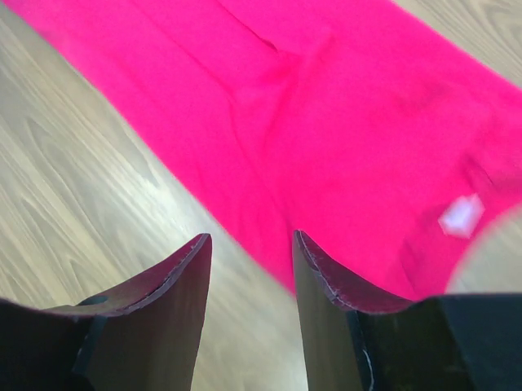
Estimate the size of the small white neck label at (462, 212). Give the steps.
Physical size: about 3.5 cm
Edges: (451, 235), (471, 195)
Size in pixels = sqrt((471 - 451)^2 + (235 - 195)^2) = 45 px
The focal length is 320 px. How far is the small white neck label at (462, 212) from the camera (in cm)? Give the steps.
Distance = focal length * physical size / size in pixels = 320 * 3.5 / 45 = 24.9 cm
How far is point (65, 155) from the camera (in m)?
0.359
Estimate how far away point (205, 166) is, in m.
0.310
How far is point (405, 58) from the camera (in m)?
0.278
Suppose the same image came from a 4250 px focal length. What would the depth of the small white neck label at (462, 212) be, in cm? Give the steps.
Distance = focal length * physical size / size in pixels = 4250 * 3.5 / 45 = 330.6 cm
